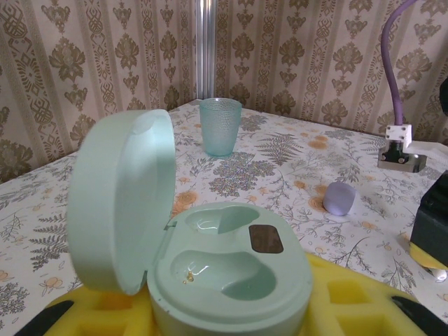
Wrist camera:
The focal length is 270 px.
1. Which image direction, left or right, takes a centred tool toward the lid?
left
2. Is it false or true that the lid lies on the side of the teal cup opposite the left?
false
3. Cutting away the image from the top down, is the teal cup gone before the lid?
yes
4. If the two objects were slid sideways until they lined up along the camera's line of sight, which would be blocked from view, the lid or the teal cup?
the teal cup
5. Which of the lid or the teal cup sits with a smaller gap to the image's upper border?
the teal cup
